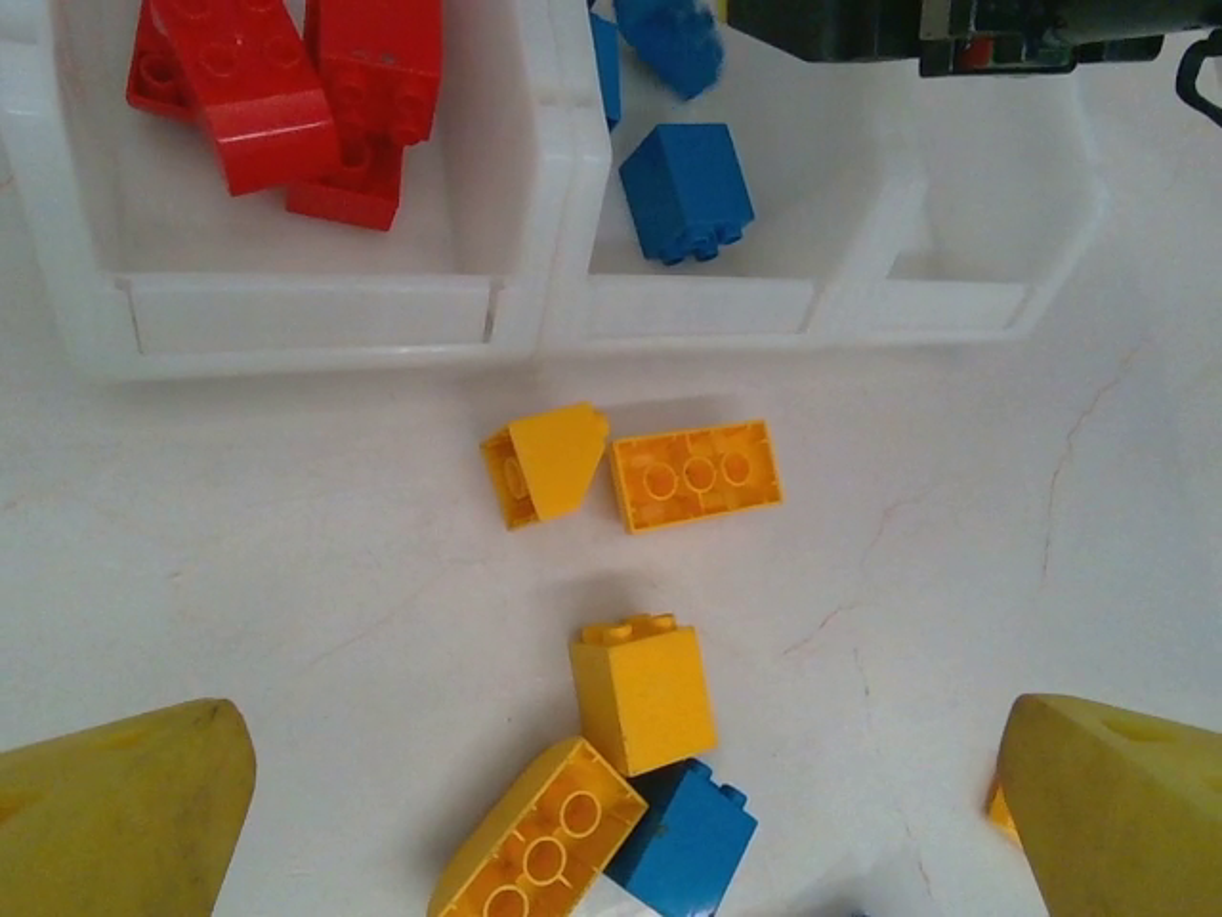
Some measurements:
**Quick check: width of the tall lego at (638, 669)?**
approx. 4.1 cm

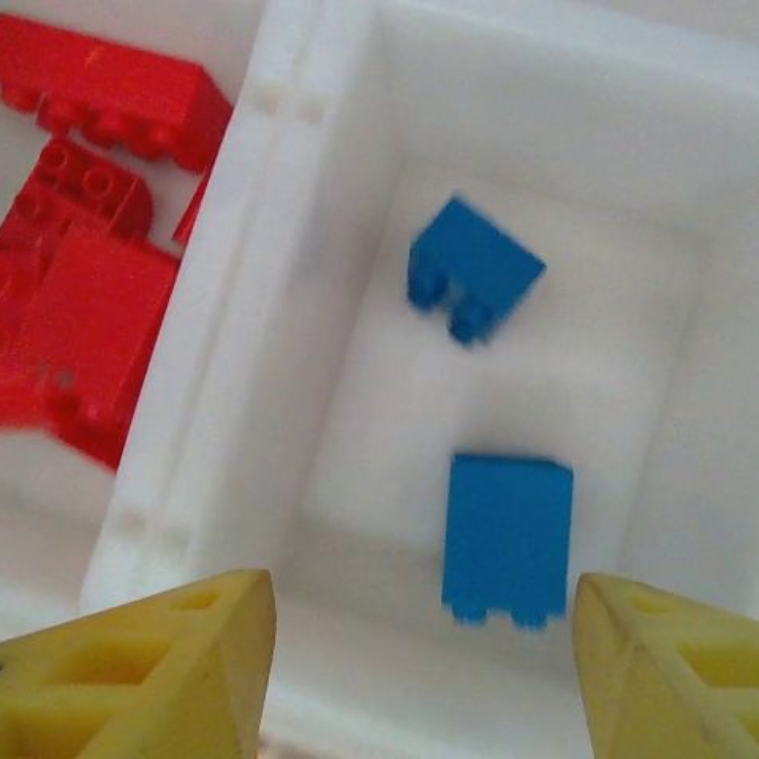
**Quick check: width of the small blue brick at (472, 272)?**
approx. 3.2 cm

